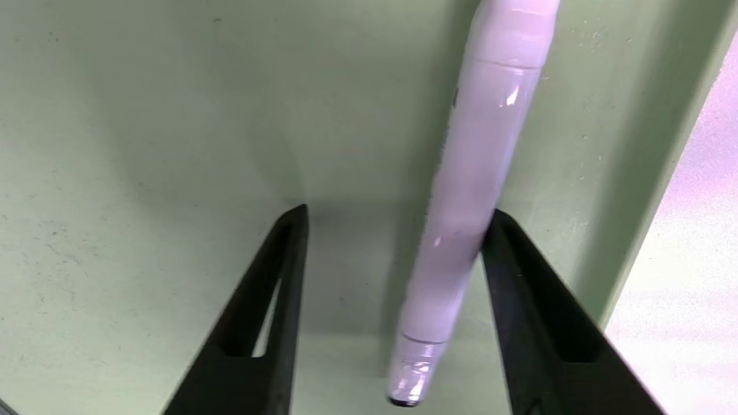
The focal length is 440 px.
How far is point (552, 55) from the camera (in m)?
0.097
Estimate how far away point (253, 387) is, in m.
0.076
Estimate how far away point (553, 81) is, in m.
0.100
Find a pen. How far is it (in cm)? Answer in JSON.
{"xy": [512, 29], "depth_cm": 8.6}
